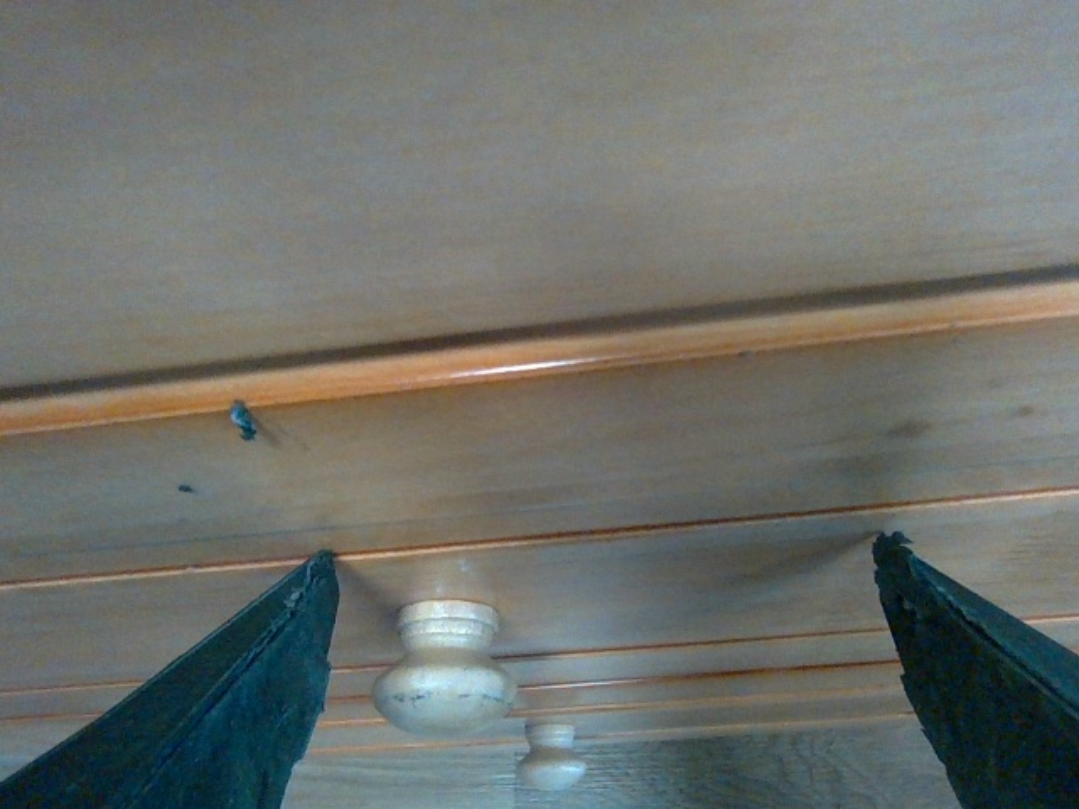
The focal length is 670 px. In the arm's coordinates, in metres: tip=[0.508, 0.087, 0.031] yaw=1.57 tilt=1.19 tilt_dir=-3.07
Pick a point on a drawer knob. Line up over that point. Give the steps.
Drawer knob: at (442, 668)
Where the gripper would land: (593, 562)
Gap right in the picture ≈ -0.025 m
Gap up in the picture ≈ -0.011 m
Picture right, in the arm's axes = (cos(yaw), sin(yaw)) = (cos(1.57), sin(1.57)) = (0.001, 1.000)
Picture up, in the arm's axes = (-sin(yaw), cos(yaw)) = (-1.000, 0.001)
Move = gap right × picture right + gap up × picture up = -0.025 × (0.001, 1.000) + (-0.011) × (-1.000, 0.001) = (0.011, -0.025) m
Target = tip + move = (0.508, 0.087) + (0.011, -0.025) = (0.519, 0.062) m
Length of the move = √(0.011² + (-0.025)²) = 0.027 m
Lined up already (within 0.02 m)? 0.027 ≥ 0.02, so no
